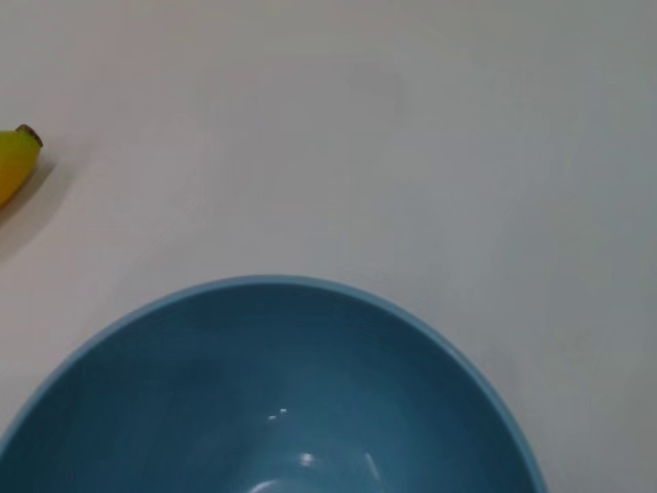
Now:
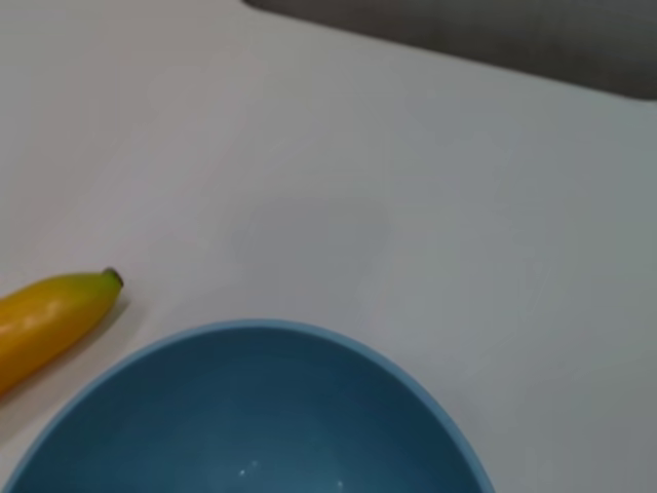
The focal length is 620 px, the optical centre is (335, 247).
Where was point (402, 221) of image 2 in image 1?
[370, 59]
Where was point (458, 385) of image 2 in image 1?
[433, 241]
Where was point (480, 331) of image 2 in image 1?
[459, 180]
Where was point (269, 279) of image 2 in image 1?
[216, 133]
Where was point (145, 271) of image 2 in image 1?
[70, 129]
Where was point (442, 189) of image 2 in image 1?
[417, 19]
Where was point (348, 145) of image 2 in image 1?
out of view
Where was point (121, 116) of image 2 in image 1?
out of view
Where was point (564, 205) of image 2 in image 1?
[558, 32]
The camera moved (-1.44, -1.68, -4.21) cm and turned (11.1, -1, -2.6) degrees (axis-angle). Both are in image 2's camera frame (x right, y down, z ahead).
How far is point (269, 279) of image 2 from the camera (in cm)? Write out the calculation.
In image 1: (216, 133)
Lens distortion: small
With the camera's turn undone = (216, 133) rotated by (-11.1, 1, 2.6) degrees = (232, 250)
Parallax in x = 232 − 269 = -37 px
Pixels from centre = 232 − 335 = -103 px
Depth = (focal length × move right − pixels from centre × move ahead) ÷ parallax = (620 × (-1.44) − (-103) × (-4.21)) ÷ (-37) = (-892.8 − 433.63) ÷ (-37) = -1326.43 ÷ (-37) = 35.8 cm
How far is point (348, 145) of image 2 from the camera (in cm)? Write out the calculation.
In image 1: out of view, so can't triangulate
Estimated depth ≈ 42.3 cm
